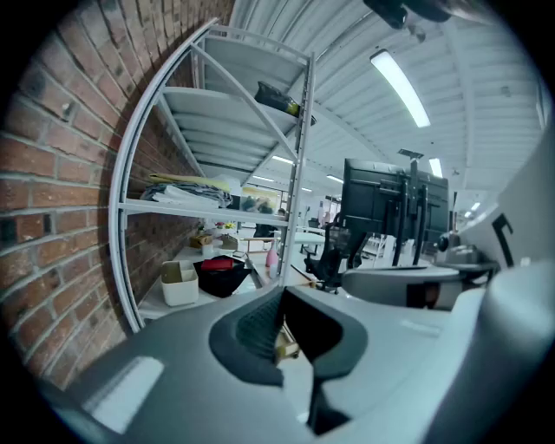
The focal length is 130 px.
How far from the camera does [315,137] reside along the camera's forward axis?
2.47 meters

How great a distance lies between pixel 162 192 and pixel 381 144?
11.542 ft

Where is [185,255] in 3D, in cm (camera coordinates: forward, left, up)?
(86.9, 73.1, -25.8)

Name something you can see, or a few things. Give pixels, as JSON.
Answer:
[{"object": "screen stand", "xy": [401, 222]}]

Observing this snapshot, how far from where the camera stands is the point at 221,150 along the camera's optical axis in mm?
801

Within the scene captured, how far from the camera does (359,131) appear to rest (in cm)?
201.1

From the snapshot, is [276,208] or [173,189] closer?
[173,189]

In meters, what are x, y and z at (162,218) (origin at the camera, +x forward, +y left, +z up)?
(0.643, 0.715, 0.025)

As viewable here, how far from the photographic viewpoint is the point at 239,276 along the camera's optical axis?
699 mm

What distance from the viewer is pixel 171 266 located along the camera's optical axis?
46.3cm

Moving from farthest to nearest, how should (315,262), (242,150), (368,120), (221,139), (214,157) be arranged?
(368,120)
(315,262)
(214,157)
(242,150)
(221,139)

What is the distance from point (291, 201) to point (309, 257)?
109.0 centimetres

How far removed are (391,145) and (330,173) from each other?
201.7 cm

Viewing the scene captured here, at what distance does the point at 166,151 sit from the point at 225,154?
41.2 cm

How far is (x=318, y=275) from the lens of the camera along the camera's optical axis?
4.166 ft

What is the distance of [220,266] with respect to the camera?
0.69 meters

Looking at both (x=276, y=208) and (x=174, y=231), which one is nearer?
(x=276, y=208)

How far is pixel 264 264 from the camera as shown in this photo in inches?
34.51
